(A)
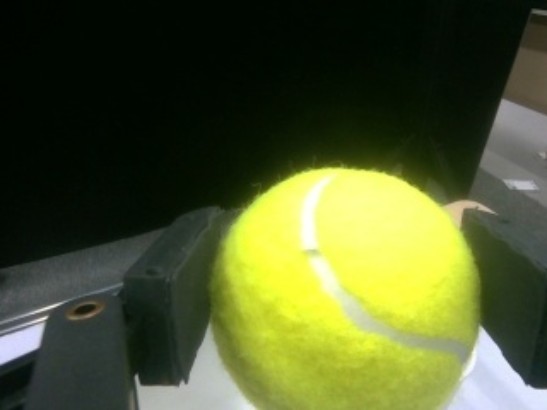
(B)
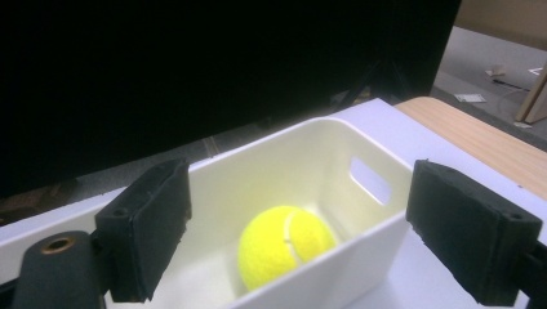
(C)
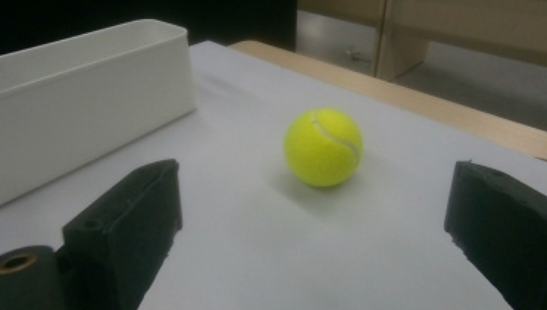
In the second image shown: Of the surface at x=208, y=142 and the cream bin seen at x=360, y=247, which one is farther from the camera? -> the surface at x=208, y=142
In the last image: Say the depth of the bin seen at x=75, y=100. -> around 29.2 centimeters
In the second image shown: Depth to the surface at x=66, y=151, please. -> around 107.5 centimeters
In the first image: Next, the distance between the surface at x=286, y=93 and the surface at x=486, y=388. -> around 101.0 centimeters
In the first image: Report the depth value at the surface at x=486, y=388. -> around 24.8 centimeters
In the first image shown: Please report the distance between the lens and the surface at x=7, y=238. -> around 113.2 centimeters
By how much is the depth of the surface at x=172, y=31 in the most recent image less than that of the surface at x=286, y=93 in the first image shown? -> 76.0 centimeters
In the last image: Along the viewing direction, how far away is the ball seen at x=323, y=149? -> around 24.9 centimeters
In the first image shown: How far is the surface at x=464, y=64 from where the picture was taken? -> around 109.8 centimeters
